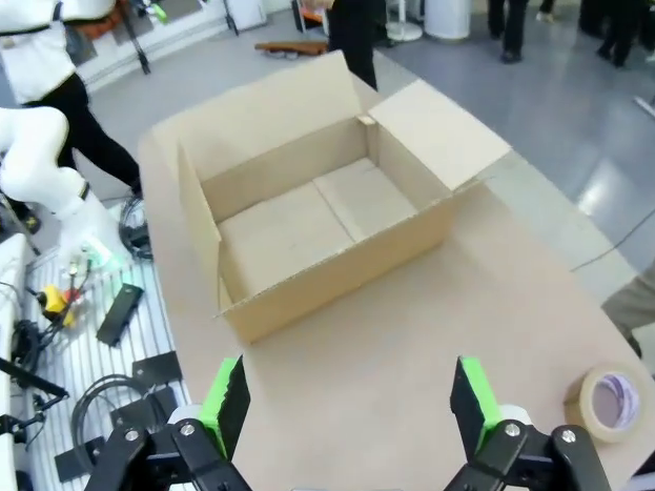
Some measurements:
Of the two, the box @ 309,217 and the tape roll @ 608,400, the farther is the box.
Seen from the camera, point 293,304 lies at a depth of 51.0 cm.
The depth of point 412,36 minus the depth of point 468,198 comes out to 217.2 cm.
From where the picture was taken, point 161,77 is about 318.0 cm away.
Point 216,48 has a depth from the camera of 334.3 cm.
From the lens, point 386,47 is about 280.5 cm away.
